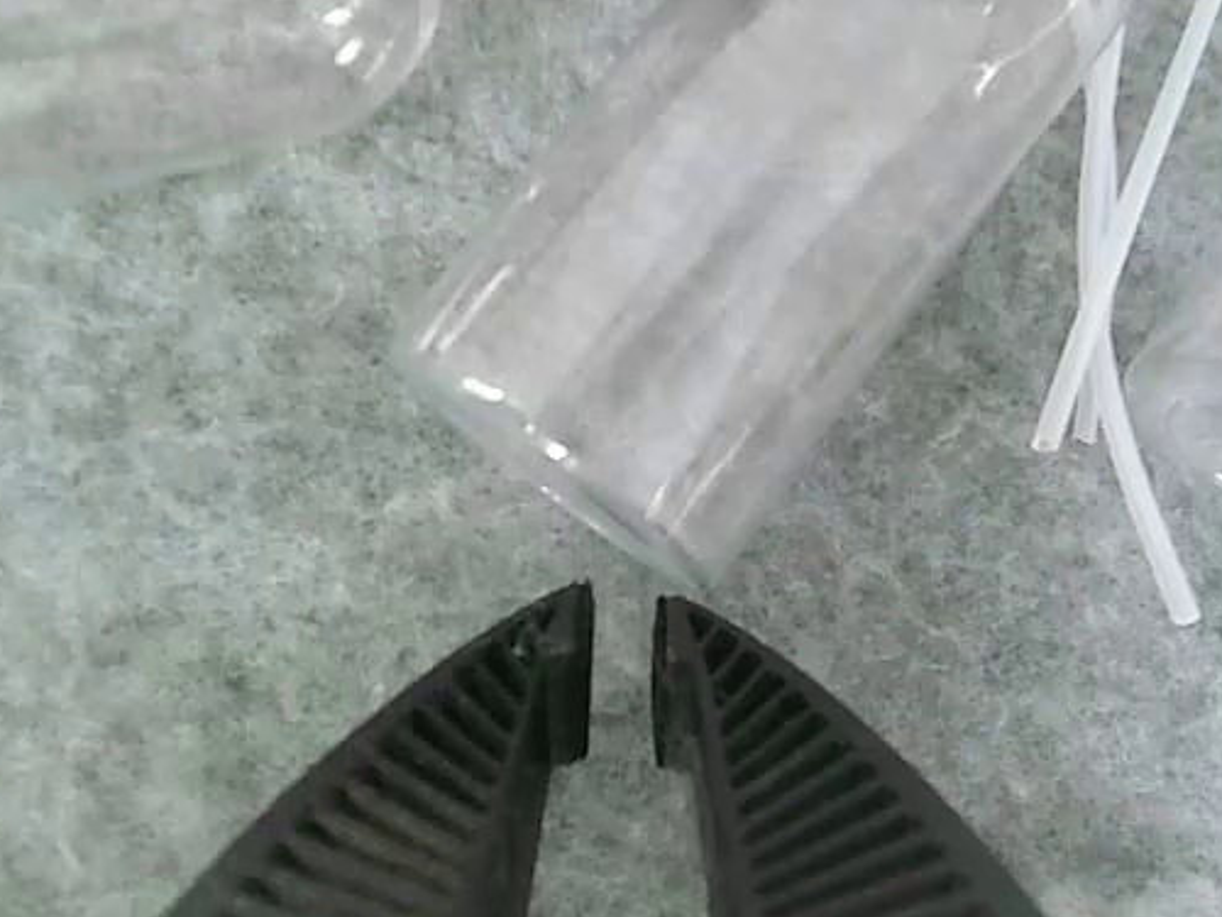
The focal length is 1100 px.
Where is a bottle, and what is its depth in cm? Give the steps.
Location: (705, 265)
Endpoints: (648, 31), (951, 254)
Apparent size = sqrt((951 - 648)^2 + (254 - 31)^2) = 376 px
Real size ≈ 4.8 cm
Depth = focal length * real size / apparent size = 1100 * 4.8 / 376 = 14.0 cm
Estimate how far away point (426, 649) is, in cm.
13.2
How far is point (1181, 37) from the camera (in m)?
0.152
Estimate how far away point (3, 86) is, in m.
0.127
